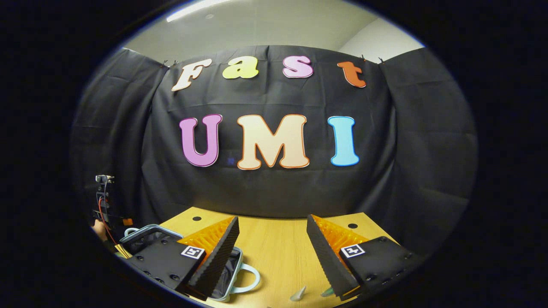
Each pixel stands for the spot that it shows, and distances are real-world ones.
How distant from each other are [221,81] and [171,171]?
74.4 cm

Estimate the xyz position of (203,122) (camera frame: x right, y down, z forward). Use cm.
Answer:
(-40.7, -23.3, 69.4)

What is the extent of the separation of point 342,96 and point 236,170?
81.3 centimetres

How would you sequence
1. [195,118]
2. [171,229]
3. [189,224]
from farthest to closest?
[195,118], [189,224], [171,229]

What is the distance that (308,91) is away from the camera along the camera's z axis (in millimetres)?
720

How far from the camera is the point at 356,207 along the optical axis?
2.395ft

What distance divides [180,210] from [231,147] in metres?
0.658

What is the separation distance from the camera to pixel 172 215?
2.445 feet

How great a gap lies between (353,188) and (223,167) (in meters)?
0.765

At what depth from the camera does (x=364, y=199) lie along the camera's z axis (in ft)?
2.405

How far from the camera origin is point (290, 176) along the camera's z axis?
0.708 meters

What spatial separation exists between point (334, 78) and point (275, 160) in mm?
730

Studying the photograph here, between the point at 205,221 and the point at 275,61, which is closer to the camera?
the point at 205,221

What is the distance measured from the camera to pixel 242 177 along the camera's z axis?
71.5cm

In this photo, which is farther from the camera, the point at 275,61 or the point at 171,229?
the point at 275,61

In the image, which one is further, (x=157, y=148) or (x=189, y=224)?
(x=157, y=148)

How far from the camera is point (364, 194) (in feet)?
2.383

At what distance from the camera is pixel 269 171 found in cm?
71.0

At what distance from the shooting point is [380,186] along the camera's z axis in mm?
727

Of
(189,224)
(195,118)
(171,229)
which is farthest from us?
(195,118)

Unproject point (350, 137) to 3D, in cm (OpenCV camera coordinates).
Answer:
(44.6, -13.5, 70.0)

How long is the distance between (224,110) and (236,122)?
0.396 feet

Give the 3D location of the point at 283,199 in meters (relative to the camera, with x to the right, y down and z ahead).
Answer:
(0.054, 0.255, 0.720)
